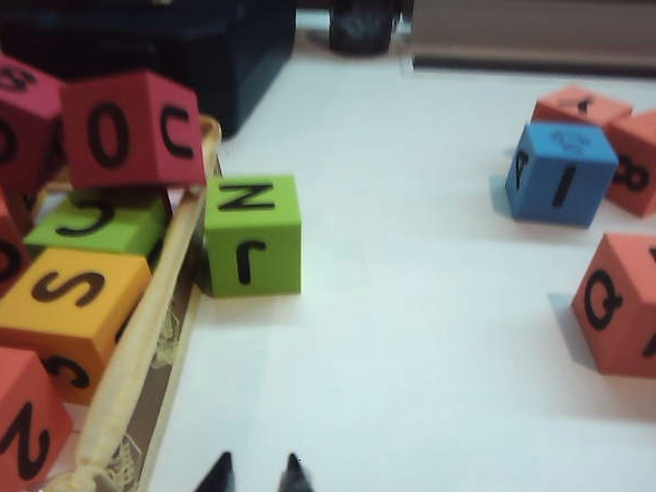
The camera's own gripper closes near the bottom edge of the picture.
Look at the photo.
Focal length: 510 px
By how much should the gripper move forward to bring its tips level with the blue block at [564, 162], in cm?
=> 25 cm or so.
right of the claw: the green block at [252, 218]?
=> No
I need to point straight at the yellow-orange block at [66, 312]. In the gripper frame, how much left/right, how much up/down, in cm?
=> You'd move 9 cm to the left and 4 cm down.
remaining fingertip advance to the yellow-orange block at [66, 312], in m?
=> Approx. 0.11 m.
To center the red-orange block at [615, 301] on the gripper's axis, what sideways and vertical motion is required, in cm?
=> To center the red-orange block at [615, 301] on the tool axis, the gripper moves 15 cm to the right and 5 cm down.
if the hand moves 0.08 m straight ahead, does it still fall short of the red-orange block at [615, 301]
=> Yes
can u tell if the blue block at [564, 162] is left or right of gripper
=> Right!
